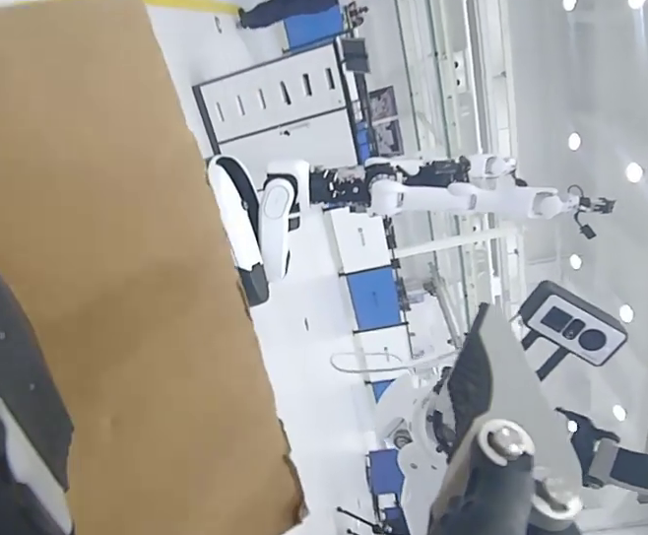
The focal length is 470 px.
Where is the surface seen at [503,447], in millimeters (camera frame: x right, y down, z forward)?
(30, 30, 83)

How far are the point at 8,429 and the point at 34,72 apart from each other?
0.103 meters

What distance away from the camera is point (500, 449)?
0.083 m

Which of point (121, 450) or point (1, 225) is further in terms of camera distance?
point (121, 450)

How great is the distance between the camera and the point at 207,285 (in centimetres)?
17.0

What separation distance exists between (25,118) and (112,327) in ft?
0.227

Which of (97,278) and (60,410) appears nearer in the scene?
(60,410)

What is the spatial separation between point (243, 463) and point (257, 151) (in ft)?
9.344

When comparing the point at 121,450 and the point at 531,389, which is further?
the point at 121,450

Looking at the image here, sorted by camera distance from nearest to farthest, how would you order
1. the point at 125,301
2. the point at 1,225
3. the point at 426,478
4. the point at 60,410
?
the point at 60,410
the point at 1,225
the point at 125,301
the point at 426,478

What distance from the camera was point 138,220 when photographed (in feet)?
0.490

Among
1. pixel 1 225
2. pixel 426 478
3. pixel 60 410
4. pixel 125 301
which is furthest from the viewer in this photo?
pixel 426 478

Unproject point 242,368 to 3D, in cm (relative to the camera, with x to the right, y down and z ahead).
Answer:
(-3.2, 4.1, 18.6)

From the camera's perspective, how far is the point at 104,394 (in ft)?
0.482

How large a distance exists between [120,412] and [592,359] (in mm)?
355

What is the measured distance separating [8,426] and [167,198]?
0.097 m

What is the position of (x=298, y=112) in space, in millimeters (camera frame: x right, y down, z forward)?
(-148, -912, 2816)

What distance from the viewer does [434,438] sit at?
40.3 centimetres

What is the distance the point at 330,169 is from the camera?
2215 mm

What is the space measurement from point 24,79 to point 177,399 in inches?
4.59

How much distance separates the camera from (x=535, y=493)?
0.083 m

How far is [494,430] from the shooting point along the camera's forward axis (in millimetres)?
85

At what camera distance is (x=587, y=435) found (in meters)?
0.318
